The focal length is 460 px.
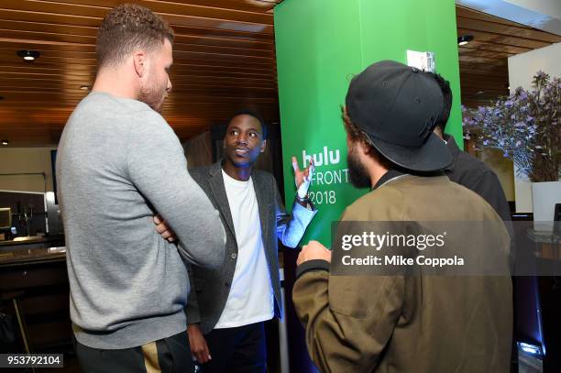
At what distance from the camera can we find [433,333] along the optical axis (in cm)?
101

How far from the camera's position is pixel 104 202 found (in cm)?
119

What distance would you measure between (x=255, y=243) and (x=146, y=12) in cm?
127

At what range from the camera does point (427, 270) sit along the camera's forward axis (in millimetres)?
1020

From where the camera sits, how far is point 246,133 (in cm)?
252

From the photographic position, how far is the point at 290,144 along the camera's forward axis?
2.46 m

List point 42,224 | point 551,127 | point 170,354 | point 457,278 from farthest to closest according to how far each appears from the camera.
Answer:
point 42,224 → point 551,127 → point 170,354 → point 457,278

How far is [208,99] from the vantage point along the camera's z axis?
627 centimetres

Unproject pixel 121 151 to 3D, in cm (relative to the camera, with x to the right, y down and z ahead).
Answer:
(-41, -9, 118)

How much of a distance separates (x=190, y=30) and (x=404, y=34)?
1940 millimetres

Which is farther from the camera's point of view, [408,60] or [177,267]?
[408,60]

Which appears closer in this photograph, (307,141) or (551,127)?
(307,141)

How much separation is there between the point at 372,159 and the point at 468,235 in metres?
0.29

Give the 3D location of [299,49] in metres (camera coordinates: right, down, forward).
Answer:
(0.10, -0.70, 2.34)

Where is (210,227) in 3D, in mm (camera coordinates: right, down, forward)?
(-192, 113, 1250)

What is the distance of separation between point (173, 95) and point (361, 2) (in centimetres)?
443

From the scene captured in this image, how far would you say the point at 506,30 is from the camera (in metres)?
3.98

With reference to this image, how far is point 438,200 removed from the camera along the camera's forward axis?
1062 mm

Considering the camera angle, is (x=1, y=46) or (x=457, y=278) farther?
(x=1, y=46)

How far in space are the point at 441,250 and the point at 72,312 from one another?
1.05 m

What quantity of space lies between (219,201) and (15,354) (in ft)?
6.54

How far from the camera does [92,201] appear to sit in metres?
1.19

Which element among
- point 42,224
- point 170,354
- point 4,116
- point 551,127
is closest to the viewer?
point 170,354
